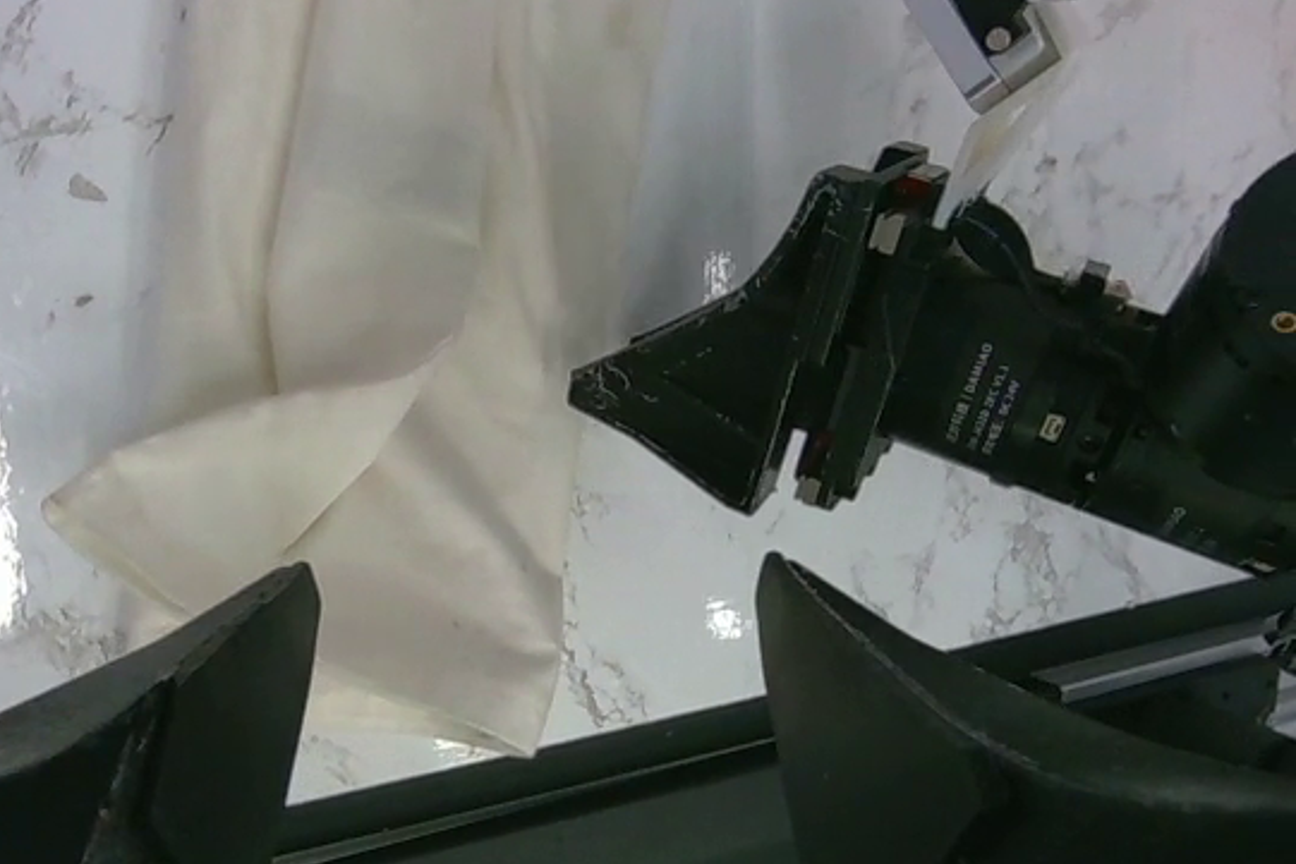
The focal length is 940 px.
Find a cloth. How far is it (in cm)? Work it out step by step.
Position in the image: (420, 70)
Endpoints: (164, 247), (610, 324)
Apparent size = sqrt((610 - 164)**2 + (324 - 247)**2) = 453 px
Real size ~ 15.7 cm
Distance from the camera = focal length * real size / apparent size = 940 * 15.7 / 453 = 32.6 cm
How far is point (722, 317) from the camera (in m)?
0.277
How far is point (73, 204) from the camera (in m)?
0.279
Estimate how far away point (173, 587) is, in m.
0.283
